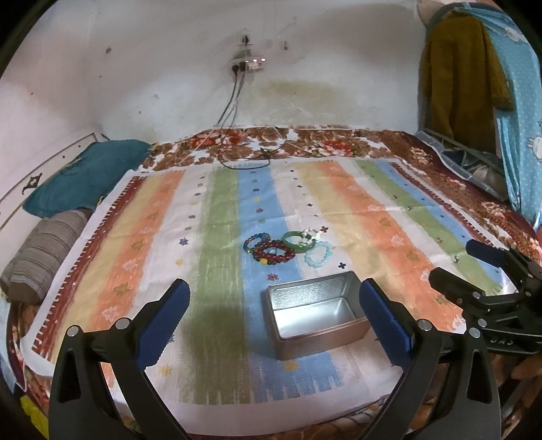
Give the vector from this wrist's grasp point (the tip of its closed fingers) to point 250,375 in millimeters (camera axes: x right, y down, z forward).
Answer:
(-33, 170, 93)

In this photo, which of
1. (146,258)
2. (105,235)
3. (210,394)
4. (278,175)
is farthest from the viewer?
(278,175)

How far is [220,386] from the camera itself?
0.21 meters

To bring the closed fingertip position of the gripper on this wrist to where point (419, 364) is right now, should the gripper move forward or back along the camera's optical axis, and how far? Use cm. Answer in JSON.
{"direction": "back", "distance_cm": 8.6}

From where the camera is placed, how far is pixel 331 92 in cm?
96.7

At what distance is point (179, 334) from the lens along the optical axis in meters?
0.27

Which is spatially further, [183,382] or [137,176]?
[137,176]

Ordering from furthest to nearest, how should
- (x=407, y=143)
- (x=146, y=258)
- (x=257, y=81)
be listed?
(x=407, y=143) > (x=257, y=81) > (x=146, y=258)

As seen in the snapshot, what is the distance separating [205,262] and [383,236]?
42.2 cm

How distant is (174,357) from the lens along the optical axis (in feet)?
0.77

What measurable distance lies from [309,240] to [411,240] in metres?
0.28

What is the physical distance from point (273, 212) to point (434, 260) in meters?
0.44

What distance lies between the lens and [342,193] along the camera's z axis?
2.096 ft

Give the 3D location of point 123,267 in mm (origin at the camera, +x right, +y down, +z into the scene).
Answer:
(-342, 100, 373)

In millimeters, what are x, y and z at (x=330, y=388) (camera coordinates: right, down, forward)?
(73, 215, 200)

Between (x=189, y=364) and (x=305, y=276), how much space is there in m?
0.26

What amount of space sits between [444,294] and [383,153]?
104.4 centimetres

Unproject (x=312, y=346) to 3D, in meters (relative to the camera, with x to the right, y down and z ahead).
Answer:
(0.050, 0.160, 0.235)

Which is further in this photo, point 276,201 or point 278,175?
point 278,175

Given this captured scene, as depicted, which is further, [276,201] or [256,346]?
[276,201]

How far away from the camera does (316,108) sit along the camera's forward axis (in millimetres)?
1019

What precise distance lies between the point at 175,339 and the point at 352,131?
1.26 m

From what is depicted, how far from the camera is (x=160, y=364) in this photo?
22.1 cm

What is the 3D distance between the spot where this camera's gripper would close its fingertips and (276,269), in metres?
0.27

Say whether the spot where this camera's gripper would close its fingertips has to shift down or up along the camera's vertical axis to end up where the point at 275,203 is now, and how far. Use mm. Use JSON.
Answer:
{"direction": "up", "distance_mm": 91}

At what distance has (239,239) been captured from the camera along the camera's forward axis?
1.529ft

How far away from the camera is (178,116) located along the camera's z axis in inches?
36.65
